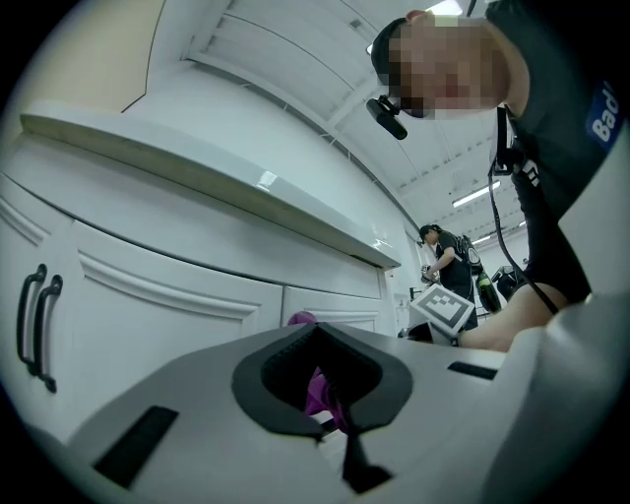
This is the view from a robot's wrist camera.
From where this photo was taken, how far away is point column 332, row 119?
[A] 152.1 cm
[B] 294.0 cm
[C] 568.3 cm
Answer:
[A]
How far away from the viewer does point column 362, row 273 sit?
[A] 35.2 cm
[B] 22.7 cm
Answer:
[A]
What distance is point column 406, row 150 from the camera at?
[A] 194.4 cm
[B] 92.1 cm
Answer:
[A]
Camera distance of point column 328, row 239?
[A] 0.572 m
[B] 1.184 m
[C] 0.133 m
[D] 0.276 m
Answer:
[D]
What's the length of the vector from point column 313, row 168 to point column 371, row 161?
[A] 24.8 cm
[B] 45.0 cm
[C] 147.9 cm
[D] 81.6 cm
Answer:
[C]
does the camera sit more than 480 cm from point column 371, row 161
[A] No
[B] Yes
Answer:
[A]
